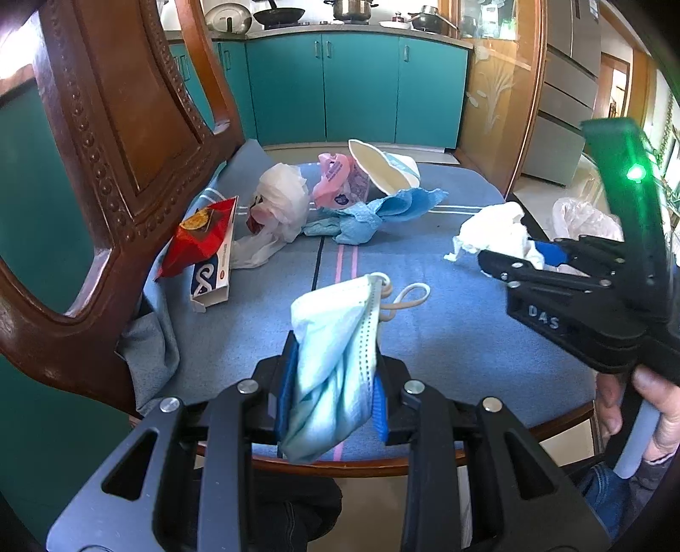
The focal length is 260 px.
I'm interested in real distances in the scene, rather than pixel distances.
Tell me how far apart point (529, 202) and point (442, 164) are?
616 millimetres

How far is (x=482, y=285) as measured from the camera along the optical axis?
215 millimetres

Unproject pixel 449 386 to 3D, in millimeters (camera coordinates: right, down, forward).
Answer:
(84, 80, 157)

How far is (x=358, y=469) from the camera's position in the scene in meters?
0.130

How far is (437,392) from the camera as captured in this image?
0.232 feet

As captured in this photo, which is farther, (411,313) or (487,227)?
(411,313)

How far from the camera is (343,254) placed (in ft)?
0.831

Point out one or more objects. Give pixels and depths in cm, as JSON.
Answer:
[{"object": "folded blue face mask", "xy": [336, 353], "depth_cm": 9.2}, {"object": "blue cloth", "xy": [446, 340], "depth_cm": 18.3}]

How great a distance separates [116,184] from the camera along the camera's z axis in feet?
0.445

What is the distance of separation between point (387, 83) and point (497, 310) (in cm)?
146.2

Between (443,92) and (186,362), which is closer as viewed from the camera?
(186,362)

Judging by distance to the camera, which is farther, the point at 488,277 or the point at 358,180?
the point at 358,180

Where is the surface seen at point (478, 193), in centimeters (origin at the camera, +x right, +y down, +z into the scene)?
(21.1, -11.3, 31.3)

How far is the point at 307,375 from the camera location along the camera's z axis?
3.45 inches

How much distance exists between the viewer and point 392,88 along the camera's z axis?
117.0cm

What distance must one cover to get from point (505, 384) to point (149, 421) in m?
0.211

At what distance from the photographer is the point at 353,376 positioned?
8.9cm

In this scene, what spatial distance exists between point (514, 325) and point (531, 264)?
85 mm
